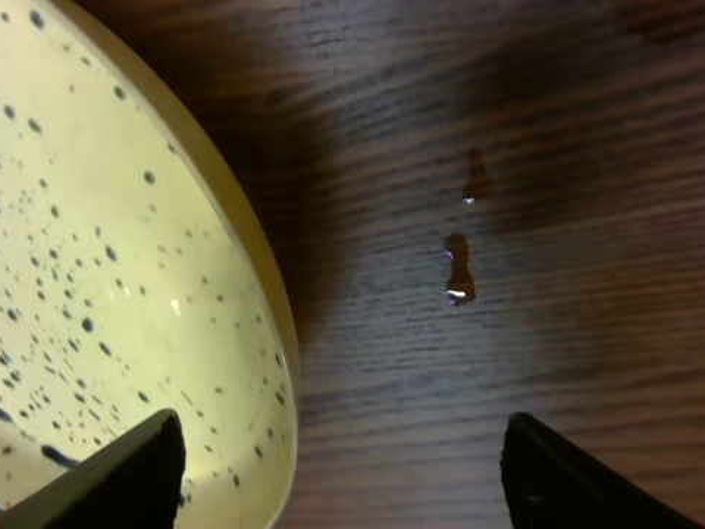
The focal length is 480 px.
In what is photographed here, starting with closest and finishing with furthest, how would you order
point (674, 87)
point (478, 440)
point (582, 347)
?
point (674, 87) → point (582, 347) → point (478, 440)

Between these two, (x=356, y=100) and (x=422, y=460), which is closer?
(x=356, y=100)

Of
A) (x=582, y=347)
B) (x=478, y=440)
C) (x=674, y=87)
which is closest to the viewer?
(x=674, y=87)

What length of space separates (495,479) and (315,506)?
0.07m

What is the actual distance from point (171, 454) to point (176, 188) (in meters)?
0.06

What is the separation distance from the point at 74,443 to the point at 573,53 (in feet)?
0.65

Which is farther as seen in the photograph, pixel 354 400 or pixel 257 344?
pixel 354 400

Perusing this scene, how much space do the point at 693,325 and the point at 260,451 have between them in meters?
0.12

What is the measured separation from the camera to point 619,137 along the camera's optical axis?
0.361 ft

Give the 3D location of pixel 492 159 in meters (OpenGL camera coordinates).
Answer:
(0.034, 0.026, -0.117)

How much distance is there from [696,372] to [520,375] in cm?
4.6

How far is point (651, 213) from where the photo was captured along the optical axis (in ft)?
0.38

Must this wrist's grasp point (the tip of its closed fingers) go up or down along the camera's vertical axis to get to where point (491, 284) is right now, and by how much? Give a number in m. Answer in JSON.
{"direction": "up", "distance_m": 0.029}

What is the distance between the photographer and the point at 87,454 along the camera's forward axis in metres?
0.17

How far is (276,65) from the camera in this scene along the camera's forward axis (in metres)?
0.12

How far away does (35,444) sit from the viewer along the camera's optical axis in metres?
0.18

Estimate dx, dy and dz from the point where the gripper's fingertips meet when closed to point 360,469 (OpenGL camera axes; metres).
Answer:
(0.005, -0.039, -0.077)

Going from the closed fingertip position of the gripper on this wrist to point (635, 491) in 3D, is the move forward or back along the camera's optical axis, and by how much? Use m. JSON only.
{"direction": "back", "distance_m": 0.031}

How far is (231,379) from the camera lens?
0.431 feet

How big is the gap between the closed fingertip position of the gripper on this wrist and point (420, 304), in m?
0.05

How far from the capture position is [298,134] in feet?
0.40

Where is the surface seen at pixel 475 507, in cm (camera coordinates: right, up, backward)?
(4.4, -8.7, -17.0)

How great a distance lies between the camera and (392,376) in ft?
0.49

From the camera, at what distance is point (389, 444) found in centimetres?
16.4

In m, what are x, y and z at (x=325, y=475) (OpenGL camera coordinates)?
(-0.010, -0.078, -0.177)

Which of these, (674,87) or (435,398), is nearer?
(674,87)

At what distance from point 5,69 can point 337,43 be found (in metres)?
0.08
